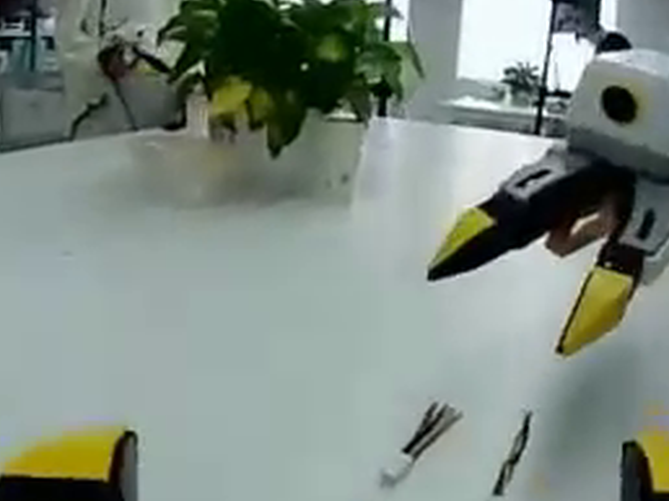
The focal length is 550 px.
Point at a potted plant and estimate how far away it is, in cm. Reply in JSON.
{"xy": [286, 73], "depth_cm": 70.2}
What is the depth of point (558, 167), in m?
0.32
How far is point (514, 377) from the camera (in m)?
0.35
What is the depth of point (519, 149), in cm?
148.8
